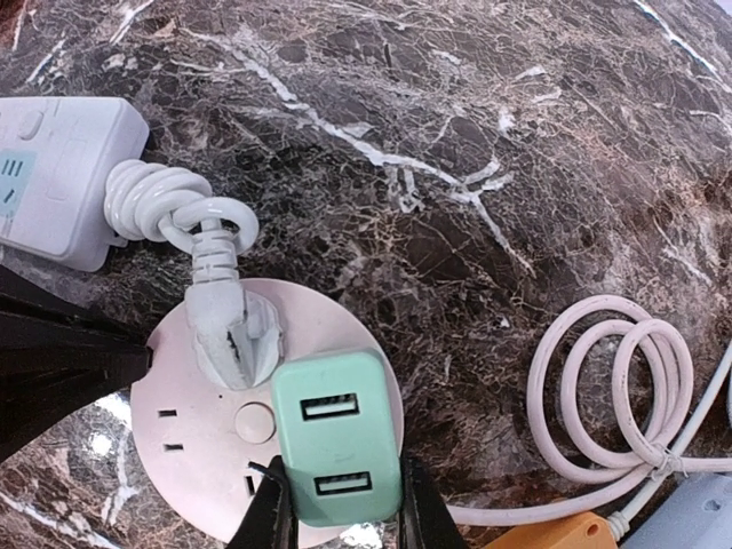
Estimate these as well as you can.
range to the mint-green USB plug @ (x=334, y=435): 3.1 inches
the white power strip @ (x=57, y=172) camera distance: 5.3 inches
the spot at pixel (x=526, y=30) rearward offset from the spot at pixel (x=41, y=268): 1.1 inches
